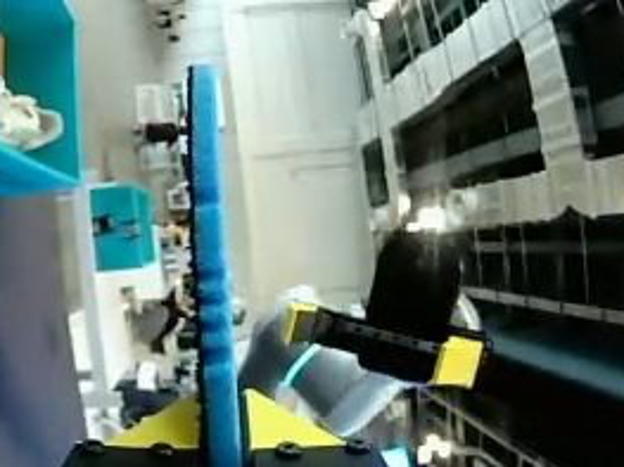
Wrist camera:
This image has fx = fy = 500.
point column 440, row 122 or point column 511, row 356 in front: point column 511, row 356
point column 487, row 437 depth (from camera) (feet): 18
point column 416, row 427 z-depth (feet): 23
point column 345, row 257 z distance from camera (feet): 25
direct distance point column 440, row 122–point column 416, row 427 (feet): 14
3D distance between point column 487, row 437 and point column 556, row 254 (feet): 8
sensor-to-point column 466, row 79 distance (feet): 18
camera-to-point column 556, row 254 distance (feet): 16
